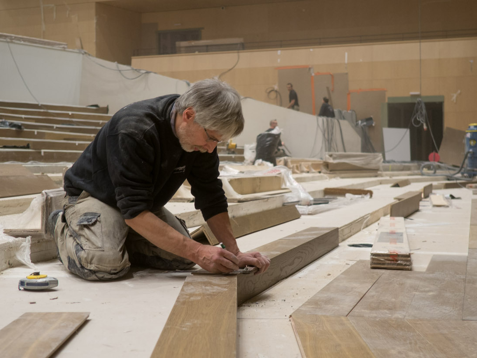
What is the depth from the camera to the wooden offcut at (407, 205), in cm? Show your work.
Opposite edges: (390, 205), (419, 205)
Physical size parallel to the image plane: about 24.9 cm
Size in pixels = 419 - 390 = 29 px
Focal length: about 510 px
Depth = focal length * physical size / size in pixels = 510 * 24.9 / 29 = 437.9 cm
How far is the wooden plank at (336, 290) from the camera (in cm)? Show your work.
Opposite edges: (301, 314), (367, 260)
Physical size parallel to the image plane: about 28.0 cm
Size in pixels = sqrt((367 - 301)^2 + (314 - 260)^2) = 85 px
Depth = focal length * physical size / size in pixels = 510 * 28.0 / 85 = 168.0 cm
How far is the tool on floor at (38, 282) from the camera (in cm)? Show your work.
Opposite edges: (18, 281), (58, 281)
Physical size parallel to the image plane: about 11.8 cm
Size in pixels = 58 - 18 = 40 px
Depth = focal length * physical size / size in pixels = 510 * 11.8 / 40 = 150.4 cm
